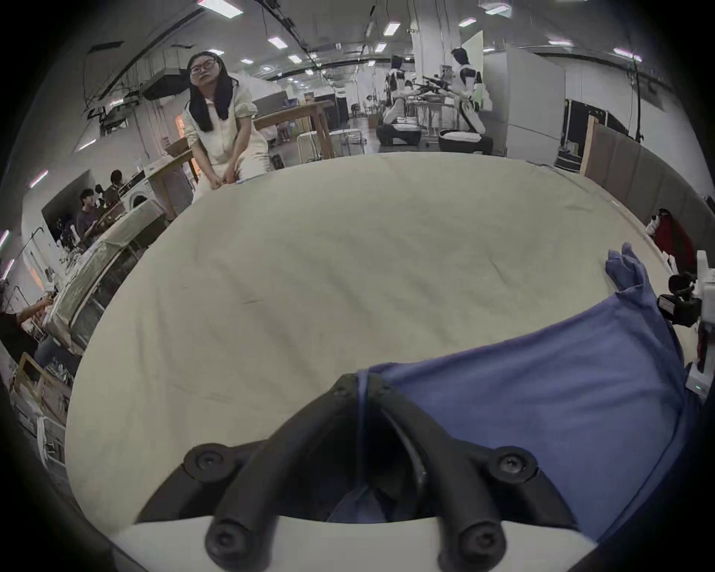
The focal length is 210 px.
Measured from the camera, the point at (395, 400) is 81 mm away.
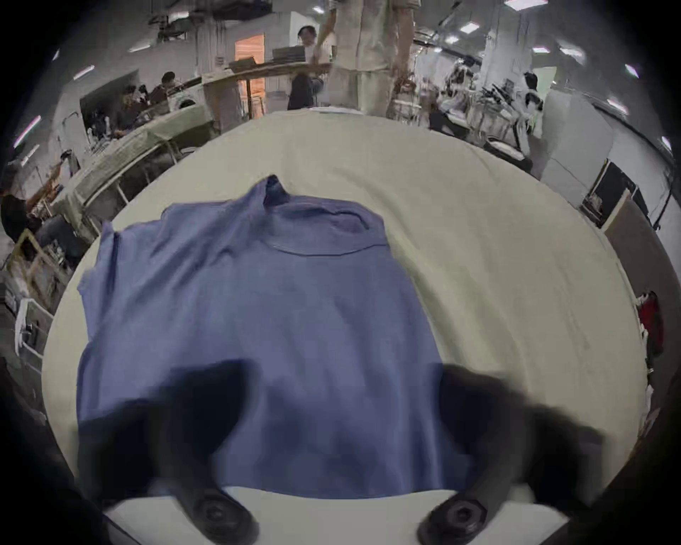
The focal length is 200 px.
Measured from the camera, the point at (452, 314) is 149 mm away.
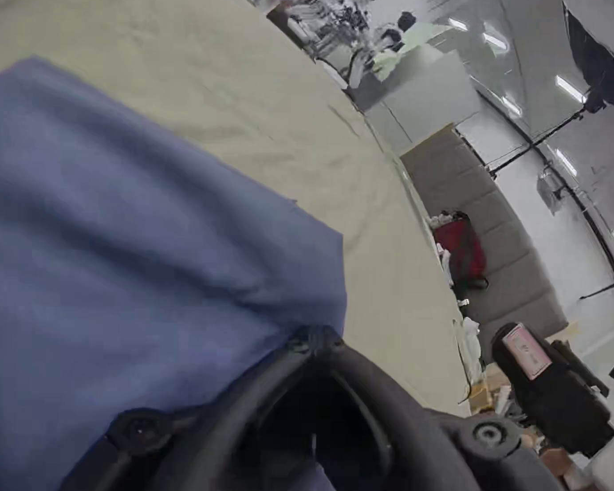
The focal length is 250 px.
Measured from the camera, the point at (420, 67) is 2470 mm away.
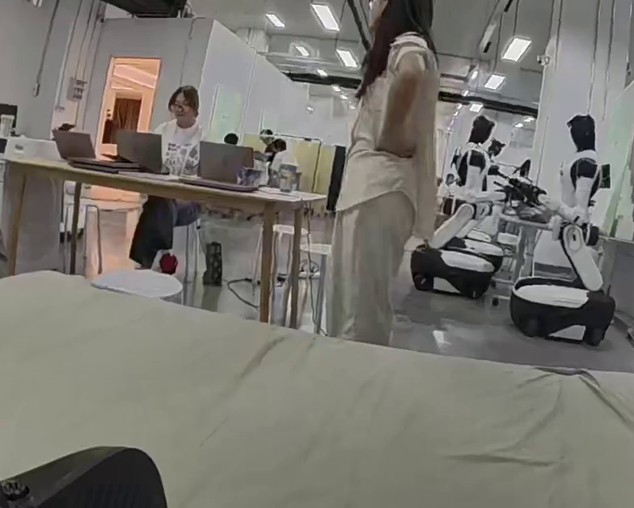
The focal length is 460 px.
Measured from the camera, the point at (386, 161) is 1433 mm away.
